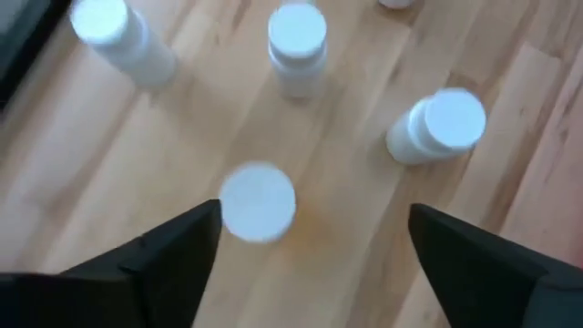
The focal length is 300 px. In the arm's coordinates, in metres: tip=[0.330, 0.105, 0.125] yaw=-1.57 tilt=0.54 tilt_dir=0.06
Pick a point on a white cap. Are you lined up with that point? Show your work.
White cap: at (258, 194)
Going straight down, the gripper lands at: (313, 220)
Error right in the picture ≈ -0.033 m
Error up in the picture ≈ 0.014 m
Picture right, in the arm's axes = (cos(yaw), sin(yaw)) = (cos(-1.57), sin(-1.57)) = (0.001, -1.000)
Picture up, in the arm's axes = (-sin(yaw), cos(yaw)) = (1.000, 0.001)
Move = error right × picture right + error up × picture up = -0.033 × (0.001, -1.000) + 0.014 × (1.000, 0.001) = (0.014, 0.033) m
Goal = tip + move = (0.330, 0.105) + (0.014, 0.033) = (0.344, 0.138) m
Distance to move = √(0.014² + 0.033²) = 0.036 m
Lined up (within 0.02 m)? 0.036 ≥ 0.02, so no
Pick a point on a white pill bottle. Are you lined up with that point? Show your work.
White pill bottle: at (296, 26)
Going straight down, the gripper lands at: (313, 220)
Error right in the picture ≈ -0.010 m
Error up in the picture ≈ 0.114 m
Picture right, in the arm's axes = (cos(yaw), sin(yaw)) = (cos(-1.57), sin(-1.57)) = (0.001, -1.000)
Picture up, in the arm's axes = (-sin(yaw), cos(yaw)) = (1.000, 0.001)
Move = error right × picture right + error up × picture up = -0.010 × (0.001, -1.000) + 0.114 × (1.000, 0.001) = (0.114, 0.010) m
Goal = tip + move = (0.330, 0.105) + (0.114, 0.010) = (0.444, 0.115) m
Distance to move = √(0.114² + 0.010²) = 0.114 m
Lined up (within 0.02 m)? 0.114 ≥ 0.02, so no
